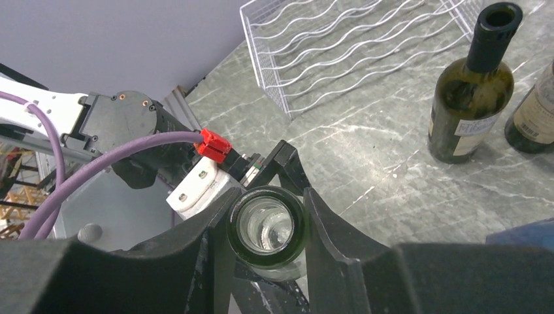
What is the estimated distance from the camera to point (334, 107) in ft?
1.917

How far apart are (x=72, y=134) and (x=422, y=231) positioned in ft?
1.625

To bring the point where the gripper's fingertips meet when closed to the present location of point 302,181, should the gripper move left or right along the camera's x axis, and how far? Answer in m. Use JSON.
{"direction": "right", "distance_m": 0.026}

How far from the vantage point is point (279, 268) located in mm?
110

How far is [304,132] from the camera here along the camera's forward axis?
594 mm

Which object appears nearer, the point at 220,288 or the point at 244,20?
the point at 220,288

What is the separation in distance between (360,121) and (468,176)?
8.07 inches

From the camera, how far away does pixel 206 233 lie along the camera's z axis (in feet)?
0.275

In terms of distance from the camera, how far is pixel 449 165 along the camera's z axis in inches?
18.41

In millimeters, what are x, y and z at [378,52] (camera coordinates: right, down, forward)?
(199, -214, 582)

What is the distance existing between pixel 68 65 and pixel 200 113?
29.1 cm

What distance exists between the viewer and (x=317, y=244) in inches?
3.39

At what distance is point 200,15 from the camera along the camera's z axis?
2.215ft

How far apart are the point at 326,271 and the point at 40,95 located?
0.390m

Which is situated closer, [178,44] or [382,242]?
[382,242]

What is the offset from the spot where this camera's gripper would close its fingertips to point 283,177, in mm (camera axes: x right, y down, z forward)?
(7, 2, 116)

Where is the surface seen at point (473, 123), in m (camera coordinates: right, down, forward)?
(0.219, -0.036, 0.320)

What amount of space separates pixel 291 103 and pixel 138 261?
0.601 m

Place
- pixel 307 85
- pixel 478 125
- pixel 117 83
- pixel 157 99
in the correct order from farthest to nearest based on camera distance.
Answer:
1. pixel 157 99
2. pixel 117 83
3. pixel 307 85
4. pixel 478 125

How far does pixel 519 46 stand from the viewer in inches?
18.90

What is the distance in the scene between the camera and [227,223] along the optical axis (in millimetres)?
107

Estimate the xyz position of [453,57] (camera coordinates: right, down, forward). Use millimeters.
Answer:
(317, -182, 518)

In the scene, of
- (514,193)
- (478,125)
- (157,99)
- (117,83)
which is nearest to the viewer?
(478,125)

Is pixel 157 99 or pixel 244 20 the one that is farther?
pixel 157 99

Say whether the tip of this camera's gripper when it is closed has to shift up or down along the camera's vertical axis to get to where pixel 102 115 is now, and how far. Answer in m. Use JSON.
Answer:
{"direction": "up", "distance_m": 0.055}

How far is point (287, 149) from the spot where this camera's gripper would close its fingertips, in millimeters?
110

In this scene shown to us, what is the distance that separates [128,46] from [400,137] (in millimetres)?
615
